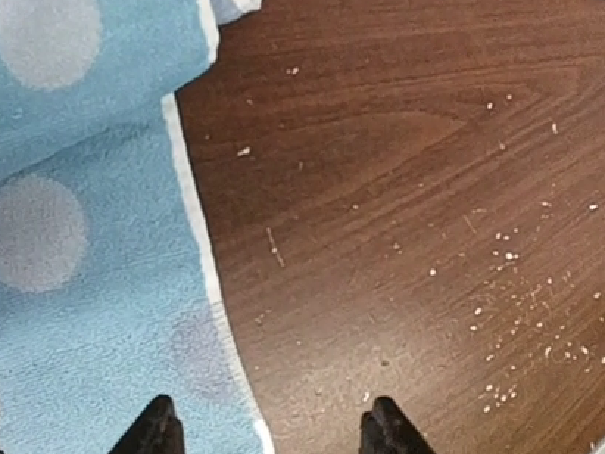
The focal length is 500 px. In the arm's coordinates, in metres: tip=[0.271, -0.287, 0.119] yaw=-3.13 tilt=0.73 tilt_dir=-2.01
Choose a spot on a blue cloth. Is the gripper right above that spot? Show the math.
Blue cloth: pixel (0, 282)
Spot straight below the gripper: (175, 346)
Offset right in the picture ≈ -0.072 m
Offset up in the picture ≈ 0.023 m
Picture right, in the arm's axes = (cos(yaw), sin(yaw)) = (cos(-3.13), sin(-3.13)) = (-1.000, -0.012)
Picture up, in the arm's axes = (-sin(yaw), cos(yaw)) = (0.012, -1.000)
Move = offset right × picture right + offset up × picture up = -0.072 × (-1.000, -0.012) + 0.023 × (0.012, -1.000) = (0.072, -0.022) m
Target = tip + move = (0.271, -0.287) + (0.072, -0.022) = (0.343, -0.309) m
Length of the move = √(0.072² + (-0.022)²) = 0.075 m
Lined up (within 0.02 m)? 0.075 ≥ 0.02, so no
